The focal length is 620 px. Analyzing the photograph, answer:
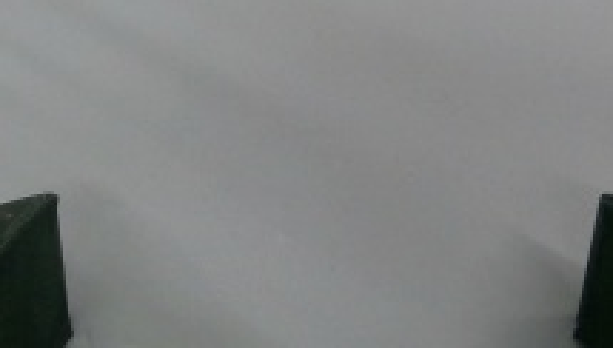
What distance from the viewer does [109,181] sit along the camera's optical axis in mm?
112

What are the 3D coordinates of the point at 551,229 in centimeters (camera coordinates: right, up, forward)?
(4.3, -1.0, 11.1)

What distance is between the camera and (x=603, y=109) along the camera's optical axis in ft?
0.405

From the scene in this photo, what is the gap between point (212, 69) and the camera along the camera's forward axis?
125 millimetres

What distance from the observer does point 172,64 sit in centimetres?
12.5

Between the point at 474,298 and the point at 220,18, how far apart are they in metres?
0.076

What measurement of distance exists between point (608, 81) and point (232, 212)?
79 mm

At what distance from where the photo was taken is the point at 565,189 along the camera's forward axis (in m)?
0.115

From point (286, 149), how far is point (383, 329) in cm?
3.7

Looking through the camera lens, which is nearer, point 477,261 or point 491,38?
point 477,261

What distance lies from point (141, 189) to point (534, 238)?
0.231ft

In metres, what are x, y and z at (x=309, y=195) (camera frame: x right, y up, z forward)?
(0.000, -0.004, 0.112)

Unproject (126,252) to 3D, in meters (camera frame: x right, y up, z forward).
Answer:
(-0.031, -0.014, 0.106)

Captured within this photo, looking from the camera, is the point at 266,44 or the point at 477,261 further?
the point at 266,44

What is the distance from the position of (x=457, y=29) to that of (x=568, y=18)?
0.024m

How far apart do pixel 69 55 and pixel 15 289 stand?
66 millimetres

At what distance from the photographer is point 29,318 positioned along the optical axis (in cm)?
7.7

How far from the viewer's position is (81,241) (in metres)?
0.106

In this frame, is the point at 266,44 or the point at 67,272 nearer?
the point at 67,272

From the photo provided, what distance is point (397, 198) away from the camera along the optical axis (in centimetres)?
11.3

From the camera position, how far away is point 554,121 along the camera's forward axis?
0.122m
